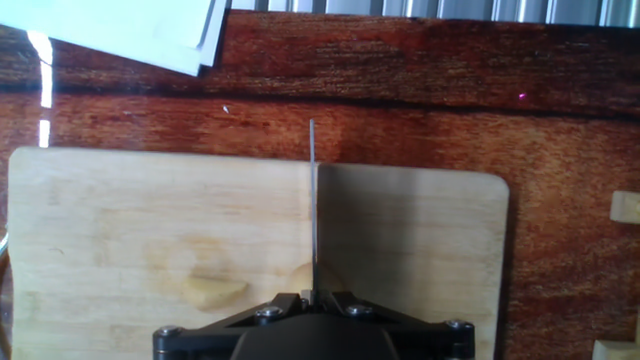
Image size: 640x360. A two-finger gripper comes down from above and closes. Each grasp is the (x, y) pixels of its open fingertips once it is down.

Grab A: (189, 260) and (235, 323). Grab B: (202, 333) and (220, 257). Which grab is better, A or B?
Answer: B

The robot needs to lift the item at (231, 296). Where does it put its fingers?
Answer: [[207, 328], [216, 264]]

